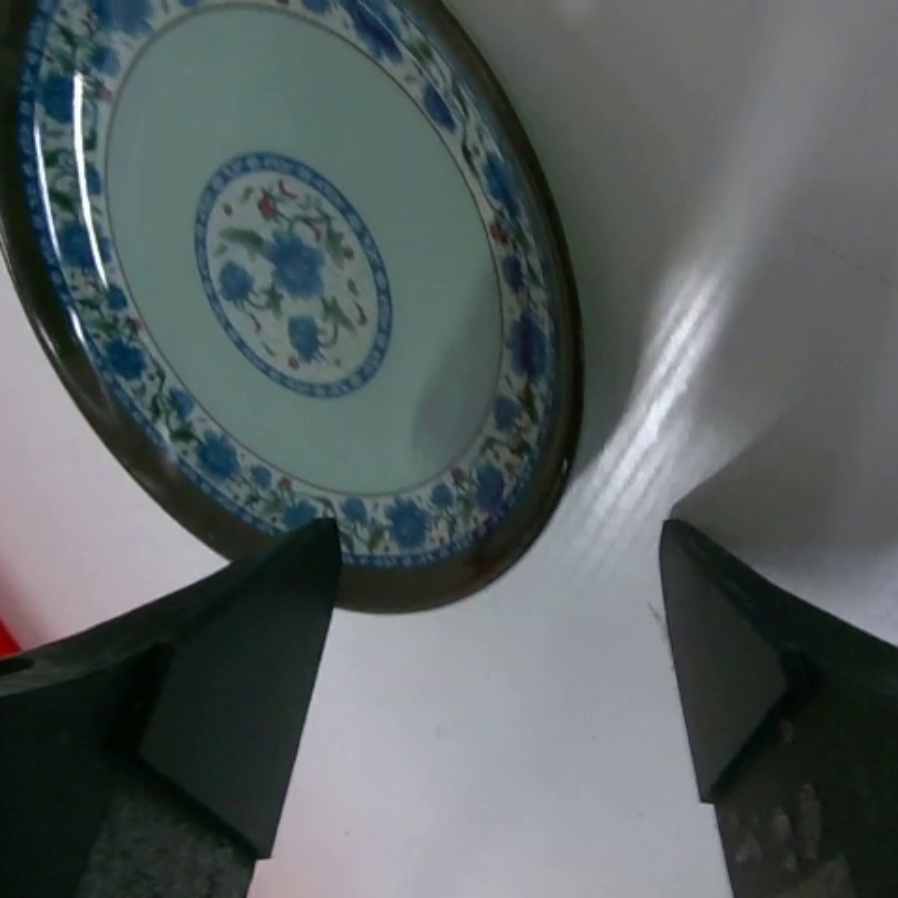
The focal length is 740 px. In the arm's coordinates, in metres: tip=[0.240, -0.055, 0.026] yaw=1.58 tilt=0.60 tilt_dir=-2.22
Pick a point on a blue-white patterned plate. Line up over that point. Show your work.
Blue-white patterned plate: pixel (274, 210)
Going straight down, the gripper lands at: (508, 525)
Gap right in the image: about -0.057 m
Gap up in the image: about 0.057 m
Image right, in the arm's axes = (cos(yaw), sin(yaw)) = (cos(1.58), sin(1.58)) = (-0.009, 1.000)
Image up, in the arm's axes = (-sin(yaw), cos(yaw)) = (-1.000, -0.009)
Move = gap right * image right + gap up * image up = -0.057 * (-0.009, 1.000) + 0.057 * (-1.000, -0.009) = (-0.056, -0.058) m
New position = tip + move = (0.240, -0.055) + (-0.056, -0.058) = (0.184, -0.113) m
Distance to move = sqrt((-0.056)^2 + (-0.058)^2) = 0.081 m
Lined up before moving (within 0.02 m)? 0.081 >= 0.02, so no
